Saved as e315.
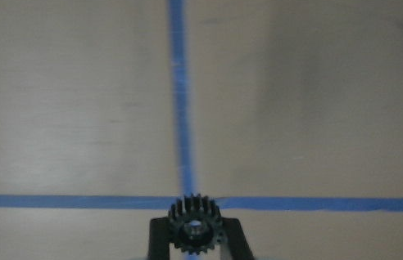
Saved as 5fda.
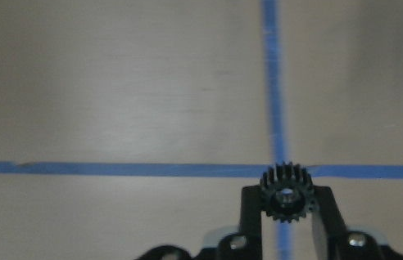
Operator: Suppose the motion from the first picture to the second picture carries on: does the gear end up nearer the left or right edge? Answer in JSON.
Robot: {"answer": "right"}
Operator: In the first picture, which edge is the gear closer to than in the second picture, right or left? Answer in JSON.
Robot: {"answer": "left"}
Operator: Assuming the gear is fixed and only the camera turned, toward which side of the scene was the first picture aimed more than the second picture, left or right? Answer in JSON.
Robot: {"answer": "right"}
